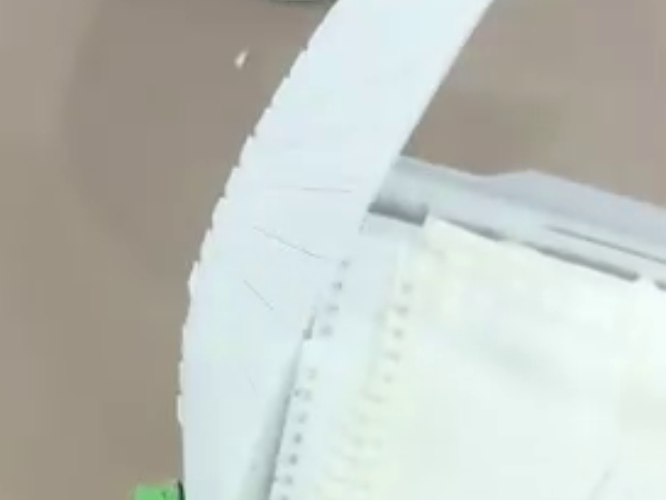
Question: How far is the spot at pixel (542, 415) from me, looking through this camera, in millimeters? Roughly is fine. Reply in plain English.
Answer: In this image, the depth of the spot at pixel (542, 415) is roughly 325 millimetres.

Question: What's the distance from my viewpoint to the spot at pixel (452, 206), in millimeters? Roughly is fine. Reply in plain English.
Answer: By my estimate, the spot at pixel (452, 206) is 298 millimetres from the camera.

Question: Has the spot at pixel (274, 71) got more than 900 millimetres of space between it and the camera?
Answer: no

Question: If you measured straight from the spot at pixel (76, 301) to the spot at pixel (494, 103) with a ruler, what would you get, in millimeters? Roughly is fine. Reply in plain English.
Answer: Going straight from the spot at pixel (76, 301) to the spot at pixel (494, 103) covers 190 millimetres.

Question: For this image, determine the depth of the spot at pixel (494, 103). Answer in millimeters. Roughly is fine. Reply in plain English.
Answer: The range from the camera to the spot at pixel (494, 103) is 348 millimetres.

